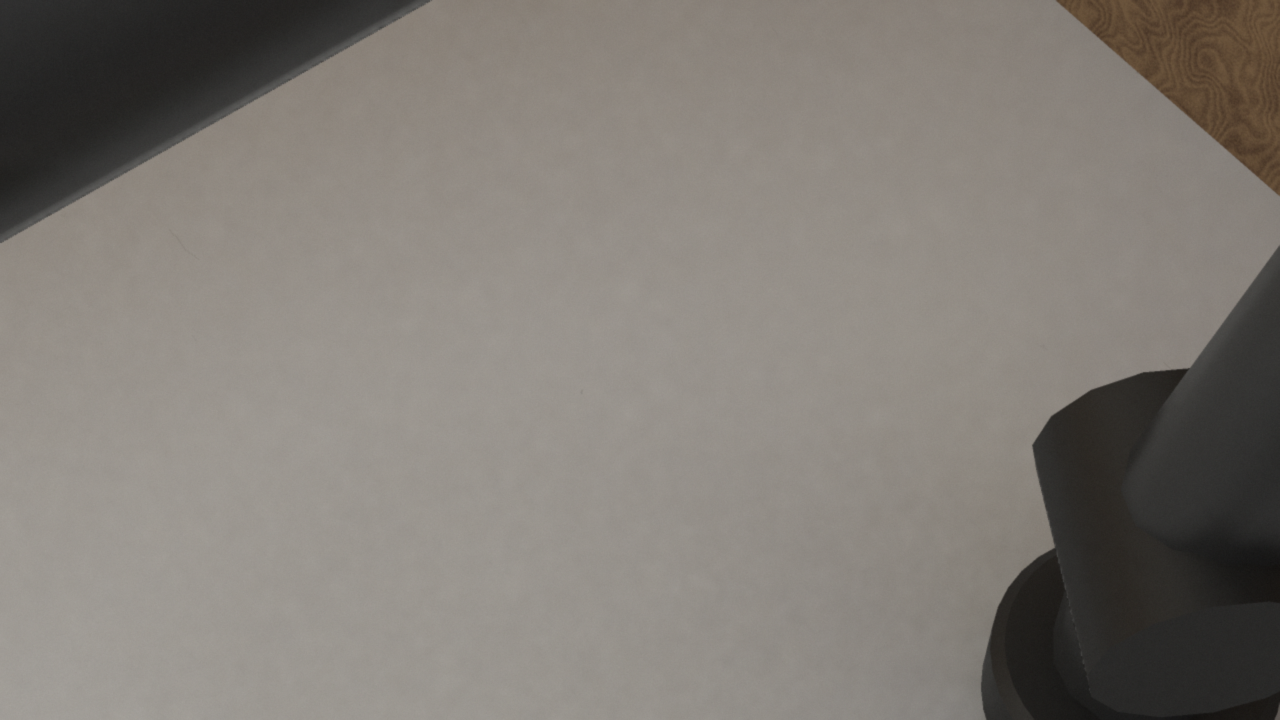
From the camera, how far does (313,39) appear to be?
0.219m

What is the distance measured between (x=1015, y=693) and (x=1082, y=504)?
0.087 metres

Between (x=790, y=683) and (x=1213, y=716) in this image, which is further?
(x=790, y=683)

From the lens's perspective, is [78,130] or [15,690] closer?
[78,130]

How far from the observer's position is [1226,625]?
518mm

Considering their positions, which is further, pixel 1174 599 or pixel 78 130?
pixel 1174 599

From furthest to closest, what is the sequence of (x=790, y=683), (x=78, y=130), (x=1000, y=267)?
(x=1000, y=267) > (x=790, y=683) > (x=78, y=130)

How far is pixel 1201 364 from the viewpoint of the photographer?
500 mm

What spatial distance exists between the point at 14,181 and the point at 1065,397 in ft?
1.768

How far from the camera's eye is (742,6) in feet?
2.703

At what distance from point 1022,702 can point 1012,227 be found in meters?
0.216

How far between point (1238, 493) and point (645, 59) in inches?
14.96

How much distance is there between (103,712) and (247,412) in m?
0.122

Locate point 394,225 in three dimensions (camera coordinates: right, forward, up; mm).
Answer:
(-94, 763, 52)

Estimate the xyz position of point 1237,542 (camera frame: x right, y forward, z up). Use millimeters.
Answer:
(153, 507, -47)

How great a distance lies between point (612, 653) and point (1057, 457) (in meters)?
0.174

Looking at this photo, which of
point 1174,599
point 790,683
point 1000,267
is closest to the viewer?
point 1174,599

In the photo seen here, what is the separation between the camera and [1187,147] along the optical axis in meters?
0.773

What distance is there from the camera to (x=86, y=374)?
72.8cm

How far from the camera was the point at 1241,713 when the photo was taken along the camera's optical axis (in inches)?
23.59

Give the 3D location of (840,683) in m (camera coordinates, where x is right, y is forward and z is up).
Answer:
(0.065, 0.647, -0.105)

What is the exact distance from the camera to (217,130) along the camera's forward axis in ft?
2.606

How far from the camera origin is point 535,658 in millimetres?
656
